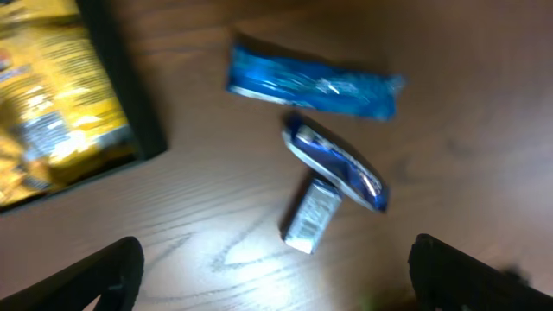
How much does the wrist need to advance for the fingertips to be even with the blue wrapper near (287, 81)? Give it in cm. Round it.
The forward offset of the blue wrapper near (287, 81) from the gripper's fingertips along the gripper's pointing direction is 20 cm.
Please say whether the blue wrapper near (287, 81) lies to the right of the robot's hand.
Yes
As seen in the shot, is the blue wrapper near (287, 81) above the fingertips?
Yes.
